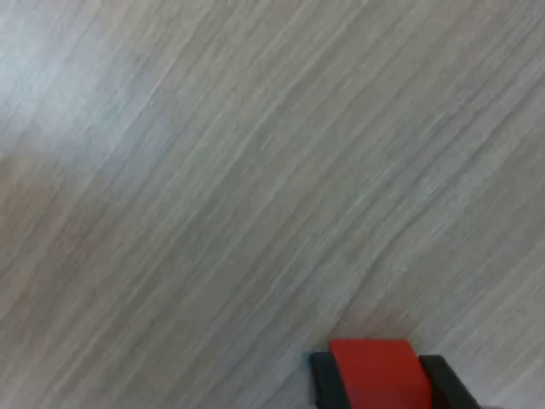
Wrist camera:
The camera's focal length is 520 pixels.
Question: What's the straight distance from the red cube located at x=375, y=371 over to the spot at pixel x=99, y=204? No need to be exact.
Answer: 9 centimeters

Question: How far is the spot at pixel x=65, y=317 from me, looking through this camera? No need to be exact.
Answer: 16 centimeters

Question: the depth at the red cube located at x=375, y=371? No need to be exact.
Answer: 15 centimeters

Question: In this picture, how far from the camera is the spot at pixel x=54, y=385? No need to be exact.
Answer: 17 centimeters

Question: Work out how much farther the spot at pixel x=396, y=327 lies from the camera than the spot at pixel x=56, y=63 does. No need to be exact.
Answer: 2 centimeters

